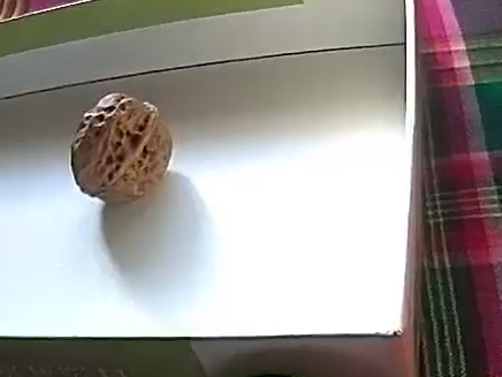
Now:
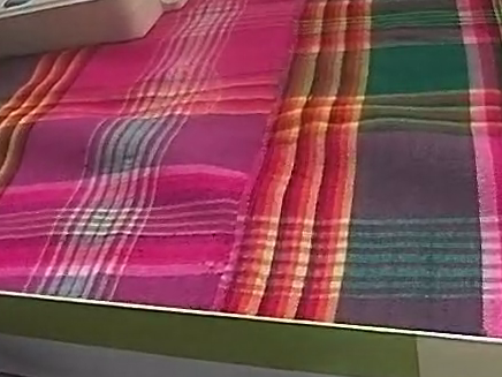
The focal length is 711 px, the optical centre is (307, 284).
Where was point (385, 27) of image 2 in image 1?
out of view
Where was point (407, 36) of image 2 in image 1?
out of view
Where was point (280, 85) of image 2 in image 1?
out of view
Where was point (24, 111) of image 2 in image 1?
out of view
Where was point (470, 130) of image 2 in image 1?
out of view
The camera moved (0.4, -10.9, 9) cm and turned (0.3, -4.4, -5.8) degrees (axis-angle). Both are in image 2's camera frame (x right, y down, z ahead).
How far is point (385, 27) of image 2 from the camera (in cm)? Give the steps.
Match in image 1: out of view, so can't triangulate
Estimated depth: about 27.4 cm
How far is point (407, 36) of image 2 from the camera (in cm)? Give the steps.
Match in image 1: out of view, so can't triangulate
Estimated depth: about 26.7 cm
